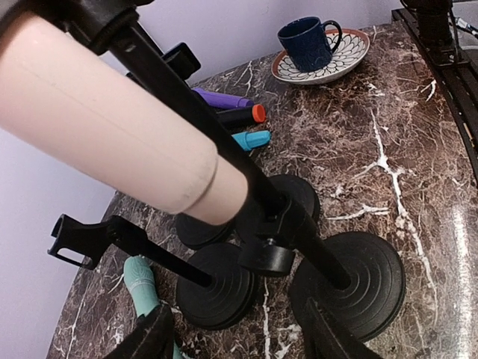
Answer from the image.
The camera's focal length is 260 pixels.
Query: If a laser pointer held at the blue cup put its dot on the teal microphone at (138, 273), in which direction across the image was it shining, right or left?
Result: left
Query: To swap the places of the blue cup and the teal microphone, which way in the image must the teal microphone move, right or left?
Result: right
